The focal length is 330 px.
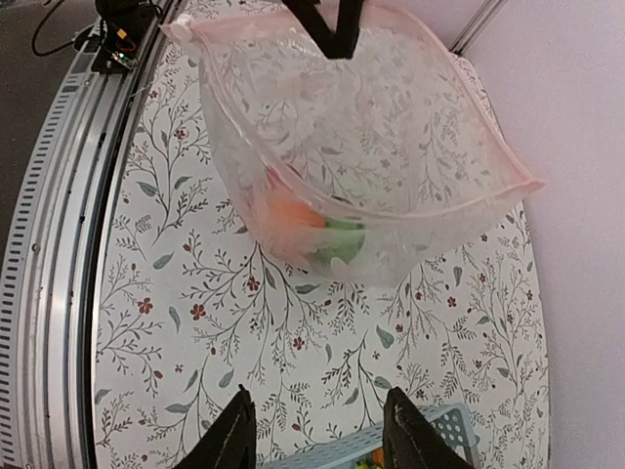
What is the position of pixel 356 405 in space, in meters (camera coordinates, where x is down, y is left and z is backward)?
(0.212, -0.053, -0.369)

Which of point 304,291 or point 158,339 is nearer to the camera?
point 158,339

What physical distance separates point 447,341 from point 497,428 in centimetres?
18.1

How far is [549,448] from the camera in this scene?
42.1 centimetres

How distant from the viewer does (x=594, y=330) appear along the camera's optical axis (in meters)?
0.41

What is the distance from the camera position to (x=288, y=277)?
0.40 m

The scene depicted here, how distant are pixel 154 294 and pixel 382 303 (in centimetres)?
28.4

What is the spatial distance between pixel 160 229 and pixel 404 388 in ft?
1.22

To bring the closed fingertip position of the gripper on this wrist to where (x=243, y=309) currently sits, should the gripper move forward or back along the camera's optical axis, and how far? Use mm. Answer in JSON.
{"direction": "forward", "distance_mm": 281}

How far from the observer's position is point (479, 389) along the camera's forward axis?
1.372 ft

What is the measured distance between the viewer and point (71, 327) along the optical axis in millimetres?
305

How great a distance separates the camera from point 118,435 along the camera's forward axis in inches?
11.04

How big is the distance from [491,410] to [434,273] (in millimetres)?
242

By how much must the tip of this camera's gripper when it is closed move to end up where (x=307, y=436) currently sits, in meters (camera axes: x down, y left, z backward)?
(0.187, 0.009, -0.247)

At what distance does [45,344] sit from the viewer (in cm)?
28.7

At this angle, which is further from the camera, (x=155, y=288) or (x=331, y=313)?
(x=331, y=313)

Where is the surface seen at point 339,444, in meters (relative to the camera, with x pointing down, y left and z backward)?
(0.244, -0.029, -0.329)

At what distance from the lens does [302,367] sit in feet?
1.21

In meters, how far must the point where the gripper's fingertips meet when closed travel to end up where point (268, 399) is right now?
0.29

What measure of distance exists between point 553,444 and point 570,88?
2.198 ft

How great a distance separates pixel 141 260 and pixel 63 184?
16.2cm

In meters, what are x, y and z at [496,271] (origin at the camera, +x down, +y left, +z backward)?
(0.066, -0.308, -0.502)

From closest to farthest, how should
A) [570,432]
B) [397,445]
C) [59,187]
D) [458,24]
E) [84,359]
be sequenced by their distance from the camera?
1. [397,445]
2. [84,359]
3. [59,187]
4. [570,432]
5. [458,24]

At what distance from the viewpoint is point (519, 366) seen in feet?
1.48

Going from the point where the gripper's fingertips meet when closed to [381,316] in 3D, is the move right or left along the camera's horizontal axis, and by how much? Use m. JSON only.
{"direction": "right", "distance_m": 0.087}

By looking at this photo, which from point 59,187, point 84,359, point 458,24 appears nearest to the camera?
point 84,359

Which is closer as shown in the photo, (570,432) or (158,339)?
(158,339)
